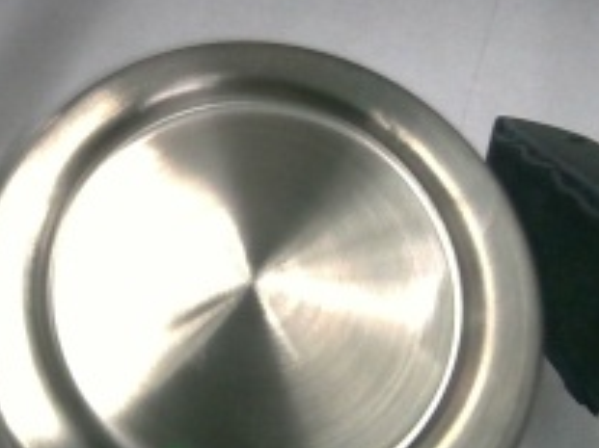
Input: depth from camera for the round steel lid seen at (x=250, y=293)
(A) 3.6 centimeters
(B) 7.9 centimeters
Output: B
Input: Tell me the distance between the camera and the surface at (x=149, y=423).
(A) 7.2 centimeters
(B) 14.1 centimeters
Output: A
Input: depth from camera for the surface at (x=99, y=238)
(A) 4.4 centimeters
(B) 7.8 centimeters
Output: B
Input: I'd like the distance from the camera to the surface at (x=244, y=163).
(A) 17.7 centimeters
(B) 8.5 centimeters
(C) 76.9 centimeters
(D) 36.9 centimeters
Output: B
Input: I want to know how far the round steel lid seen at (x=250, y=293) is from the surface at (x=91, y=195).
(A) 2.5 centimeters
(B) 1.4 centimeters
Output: A
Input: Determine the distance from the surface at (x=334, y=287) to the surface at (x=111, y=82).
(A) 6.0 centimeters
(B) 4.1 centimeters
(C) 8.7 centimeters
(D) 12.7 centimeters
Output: B
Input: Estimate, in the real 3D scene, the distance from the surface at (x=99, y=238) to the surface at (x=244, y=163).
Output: 2.2 centimeters
